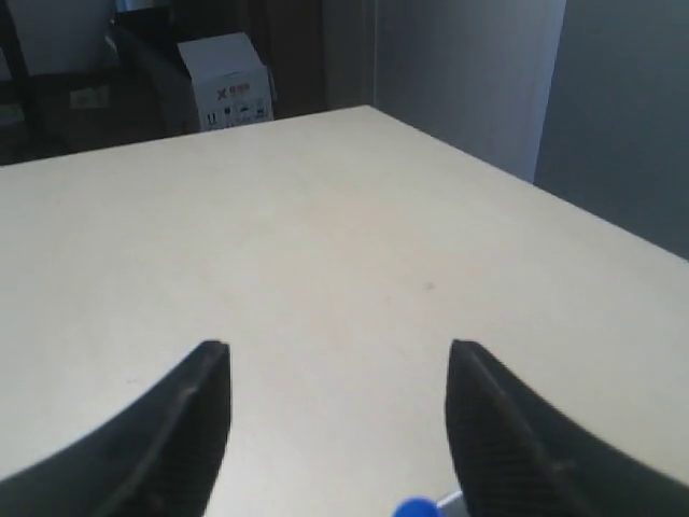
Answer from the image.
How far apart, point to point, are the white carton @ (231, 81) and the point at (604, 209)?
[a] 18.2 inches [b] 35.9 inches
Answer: [b] 35.9 inches
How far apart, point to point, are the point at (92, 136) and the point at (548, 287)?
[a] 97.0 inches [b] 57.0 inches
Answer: [b] 57.0 inches
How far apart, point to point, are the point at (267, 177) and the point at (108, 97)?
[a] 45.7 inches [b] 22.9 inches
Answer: [a] 45.7 inches
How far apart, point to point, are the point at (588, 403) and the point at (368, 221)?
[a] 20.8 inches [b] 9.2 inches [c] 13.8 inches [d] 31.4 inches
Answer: [b] 9.2 inches
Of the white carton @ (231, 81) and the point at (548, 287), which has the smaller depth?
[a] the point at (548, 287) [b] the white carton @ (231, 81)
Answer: [a] the point at (548, 287)
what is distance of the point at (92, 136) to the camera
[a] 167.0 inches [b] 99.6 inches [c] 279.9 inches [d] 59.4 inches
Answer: [d] 59.4 inches
